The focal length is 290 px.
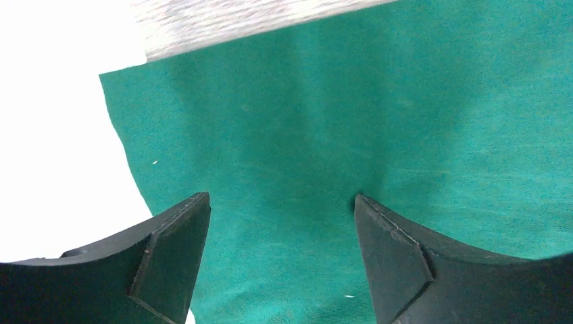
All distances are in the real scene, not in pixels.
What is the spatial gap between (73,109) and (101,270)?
6.82 inches

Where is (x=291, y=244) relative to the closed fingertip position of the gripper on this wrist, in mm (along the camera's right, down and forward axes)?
(6, 32, 30)

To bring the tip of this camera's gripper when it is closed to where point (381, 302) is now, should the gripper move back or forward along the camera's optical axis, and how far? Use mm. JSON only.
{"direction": "back", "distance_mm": 40}

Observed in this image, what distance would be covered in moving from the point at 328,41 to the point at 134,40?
0.114 meters

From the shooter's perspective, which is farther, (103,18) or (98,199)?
(98,199)

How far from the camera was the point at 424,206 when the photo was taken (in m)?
0.139

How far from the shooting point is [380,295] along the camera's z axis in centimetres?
11.1

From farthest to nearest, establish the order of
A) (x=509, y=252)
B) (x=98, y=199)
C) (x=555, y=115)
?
(x=98, y=199) → (x=509, y=252) → (x=555, y=115)

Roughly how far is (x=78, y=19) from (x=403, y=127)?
20.1 centimetres

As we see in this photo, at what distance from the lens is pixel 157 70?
16.8 centimetres

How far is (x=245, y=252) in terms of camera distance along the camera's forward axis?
198 millimetres

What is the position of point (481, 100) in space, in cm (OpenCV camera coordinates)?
(7.7, -2.5, 11.4)

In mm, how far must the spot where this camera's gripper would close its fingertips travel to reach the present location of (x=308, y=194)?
19

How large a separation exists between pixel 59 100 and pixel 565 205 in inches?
10.70

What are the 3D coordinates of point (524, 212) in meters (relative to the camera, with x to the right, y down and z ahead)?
(0.102, 0.021, 0.124)

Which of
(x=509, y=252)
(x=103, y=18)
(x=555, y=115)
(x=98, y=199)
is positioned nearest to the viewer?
(x=555, y=115)

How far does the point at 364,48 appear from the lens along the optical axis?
123mm

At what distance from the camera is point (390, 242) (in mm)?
100

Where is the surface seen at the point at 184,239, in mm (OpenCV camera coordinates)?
(-39, 29, 113)

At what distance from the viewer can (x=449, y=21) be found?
0.108 meters

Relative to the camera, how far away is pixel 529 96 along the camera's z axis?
4.25 inches

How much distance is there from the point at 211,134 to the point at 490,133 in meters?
0.137

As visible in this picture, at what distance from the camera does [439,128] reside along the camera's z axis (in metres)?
0.124

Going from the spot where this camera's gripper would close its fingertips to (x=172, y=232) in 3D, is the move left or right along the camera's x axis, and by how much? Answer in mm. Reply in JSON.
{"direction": "left", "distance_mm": 37}

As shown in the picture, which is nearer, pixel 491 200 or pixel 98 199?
pixel 491 200

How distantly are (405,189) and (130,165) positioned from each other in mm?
183

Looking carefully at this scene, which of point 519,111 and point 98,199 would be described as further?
point 98,199
